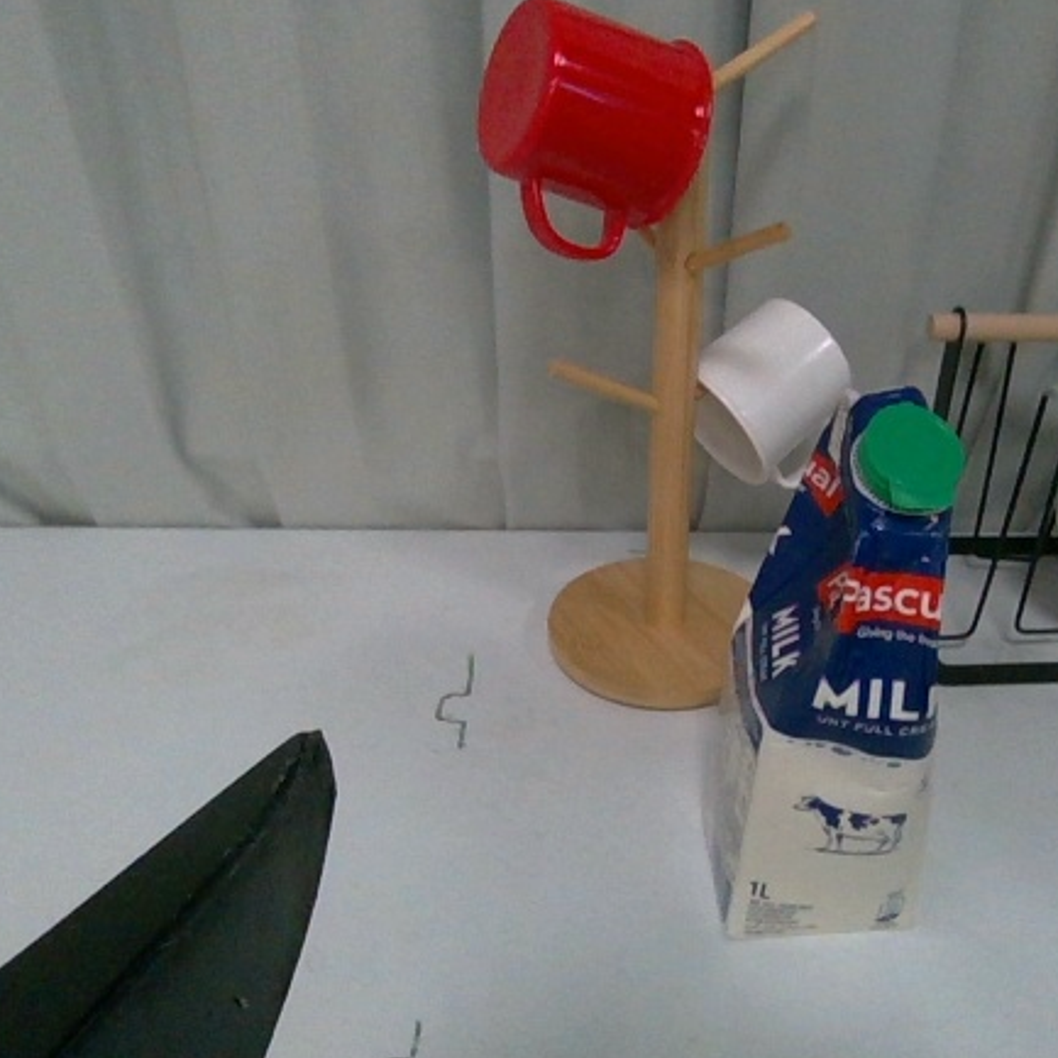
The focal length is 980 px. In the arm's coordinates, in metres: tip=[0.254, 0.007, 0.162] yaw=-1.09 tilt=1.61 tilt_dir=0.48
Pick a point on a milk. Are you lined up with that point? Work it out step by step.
Milk: pixel (836, 722)
Going straight down, the gripper lands: below the picture
Offset right in the picture ≈ 0.061 m
Offset up in the picture ≈ 0.160 m
Picture right, in the arm's axes = (cos(yaw), sin(yaw)) = (cos(-1.09), sin(-1.09)) = (0.462, -0.887)
Picture up, in the arm's axes = (-sin(yaw), cos(yaw)) = (0.887, 0.462)
Move = offset right * picture right + offset up * picture up = 0.061 * (0.462, -0.887) + 0.160 * (0.887, 0.462) = (0.170, 0.020) m
Target = tip + move = (0.254, 0.007) + (0.170, 0.020) = (0.424, 0.027) m
Length of the move = sqrt(0.170^2 + 0.020^2) = 0.171 m
Lined up (within 0.02 m)? 0.171 >= 0.02, so no
